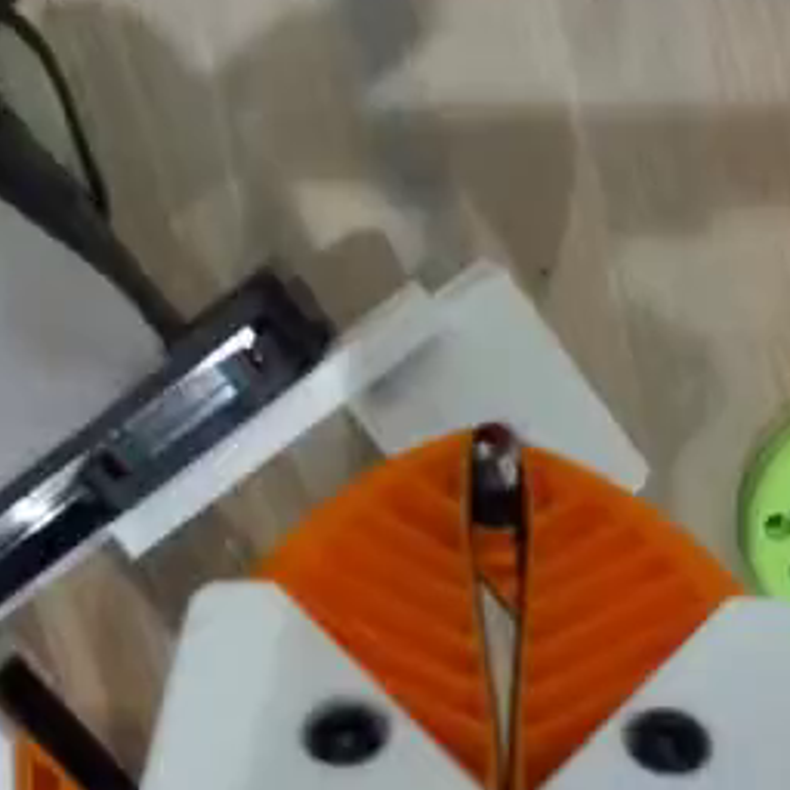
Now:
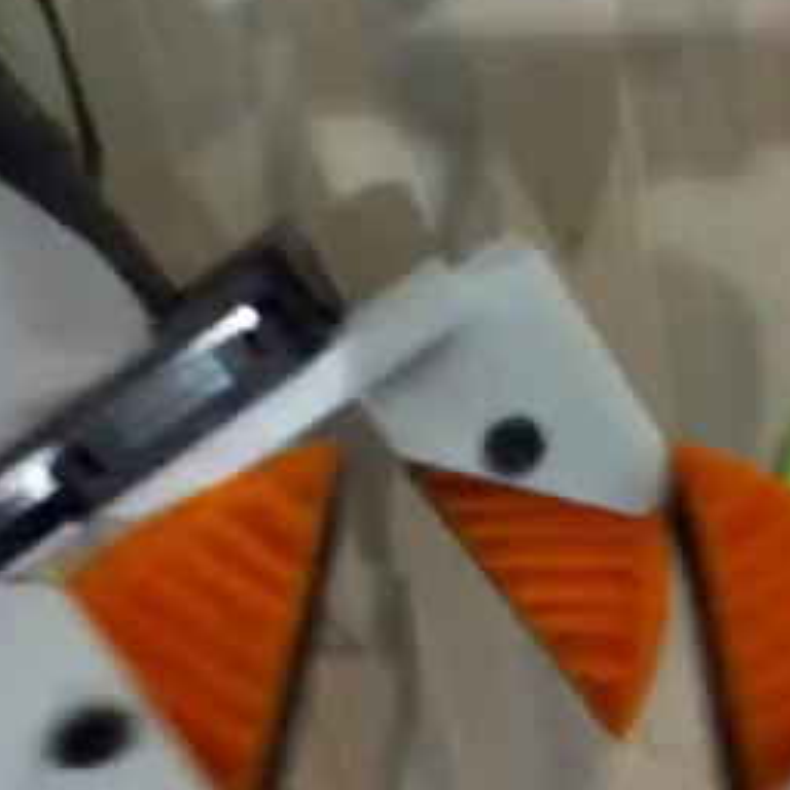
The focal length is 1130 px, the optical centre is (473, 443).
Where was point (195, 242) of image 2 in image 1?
[190, 289]
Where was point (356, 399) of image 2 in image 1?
[347, 408]
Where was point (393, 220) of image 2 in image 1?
[373, 263]
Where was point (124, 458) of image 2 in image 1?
[144, 464]
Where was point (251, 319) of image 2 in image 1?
[251, 339]
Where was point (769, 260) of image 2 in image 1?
[724, 287]
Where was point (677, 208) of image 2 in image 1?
[636, 242]
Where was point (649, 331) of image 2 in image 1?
[616, 358]
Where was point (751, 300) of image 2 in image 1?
[709, 325]
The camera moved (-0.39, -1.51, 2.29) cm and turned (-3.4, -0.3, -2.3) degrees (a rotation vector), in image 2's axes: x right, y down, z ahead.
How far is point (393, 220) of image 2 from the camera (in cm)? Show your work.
Same point in image 1: (373, 263)
Lens distortion: small
Without the rotation = (373, 263) rotated by (3.4, 0.3, 2.3) degrees = (387, 190)
Shift in y = 190 - 220 = -30 px
Pixels from centre = 190 - 443 = -253 px
Depth = (focal length * move down - pixels from centre * move ahead) / shift = (1130 * (-1.51) - (-253) * 2.29) / (-30) = (-1706.3 - (-579.37)) / (-30) = -1126.93 / (-30) = 37.6 cm
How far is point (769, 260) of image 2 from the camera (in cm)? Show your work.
Same point in image 1: (724, 287)
Lens distortion: small
Without the rotation = (724, 287) rotated by (3.4, 0.3, 2.3) degrees = (740, 228)
Shift in y = 228 - 260 = -32 px
Pixels from centre = 228 - 443 = -215 px
Depth = (focal length * move down - pixels from centre * move ahead) / shift = (1130 * (-1.51) - (-215) * 2.29) / (-32) = (-1706.3 - (-492.35)) / (-32) = -1213.95 / (-32) = 37.9 cm
